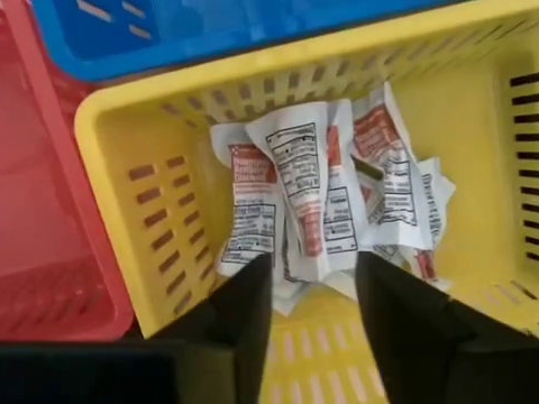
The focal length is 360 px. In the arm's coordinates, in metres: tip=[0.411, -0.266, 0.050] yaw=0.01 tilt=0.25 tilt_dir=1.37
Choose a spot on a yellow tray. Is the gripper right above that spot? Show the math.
Yellow tray: pixel (509, 72)
Going straight down, the gripper lands at: (304, 250)
Gap right in the image ≈ 0.078 m
Gap up in the image ≈ 0.064 m
Image right, in the arm's axes = (cos(yaw), sin(yaw)) = (cos(0.01), sin(0.01)) = (1.000, 0.010)
Image up, in the arm's axes = (-sin(yaw), cos(yaw)) = (-0.010, 1.000)
Move = gap right × image right + gap up × image up = 0.078 × (1.000, 0.010) + 0.064 × (-0.010, 1.000) = (0.077, 0.065) m
Target = tip + move = (0.411, -0.266) + (0.077, 0.065) = (0.488, -0.201) m
Distance to move = √(0.077² + 0.065²) = 0.101 m
Lined up (within 0.02 m)? 0.101 ≥ 0.02, so no
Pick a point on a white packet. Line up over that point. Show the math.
White packet: pixel (382, 141)
Going straight down, the gripper lands at: (304, 250)
Gap right in the image ≈ 0.028 m
Gap up in the image ≈ 0.039 m
Image right, in the arm's axes = (cos(yaw), sin(yaw)) = (cos(0.01), sin(0.01)) = (1.000, 0.010)
Image up, in the arm's axes = (-sin(yaw), cos(yaw)) = (-0.010, 1.000)
Move = gap right × image right + gap up × image up = 0.028 × (1.000, 0.010) + 0.039 × (-0.010, 1.000) = (0.028, 0.039) m
Target = tip + move = (0.411, -0.266) + (0.028, 0.039) = (0.439, -0.227) m
Distance to move = √(0.028² + 0.039²) = 0.048 m
Lined up before the move (within 0.02 m)? 0.048 ≥ 0.02, so no
